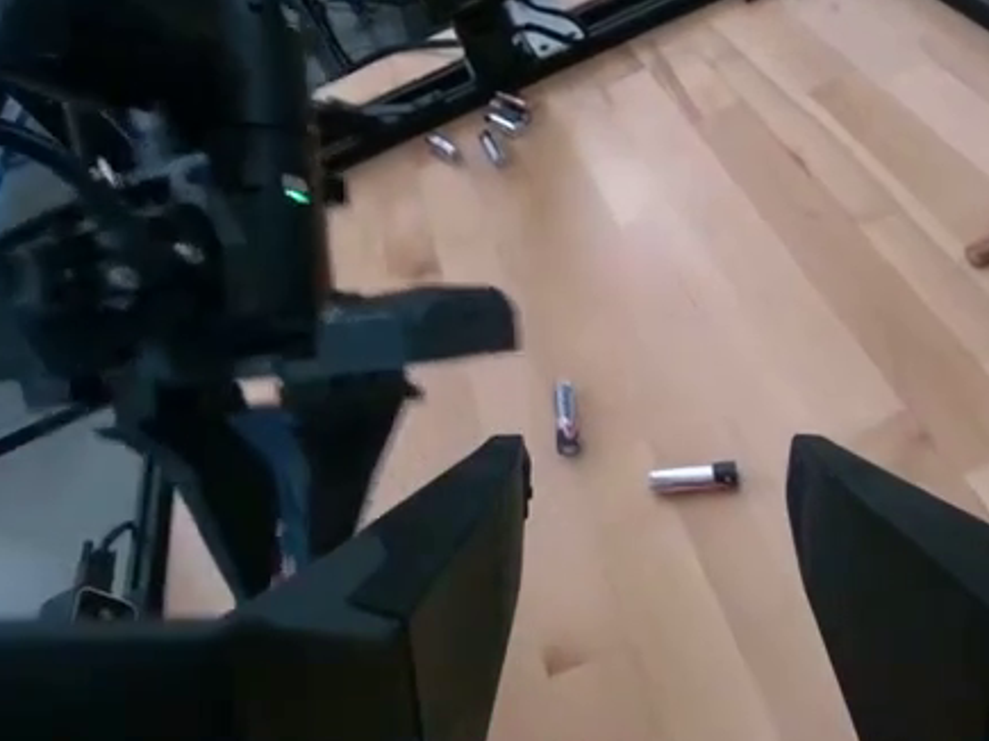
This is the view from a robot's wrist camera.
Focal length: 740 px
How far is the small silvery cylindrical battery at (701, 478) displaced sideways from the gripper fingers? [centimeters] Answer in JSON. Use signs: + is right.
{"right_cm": 4.7}
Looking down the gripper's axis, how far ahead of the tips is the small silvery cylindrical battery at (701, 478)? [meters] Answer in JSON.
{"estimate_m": 0.261}
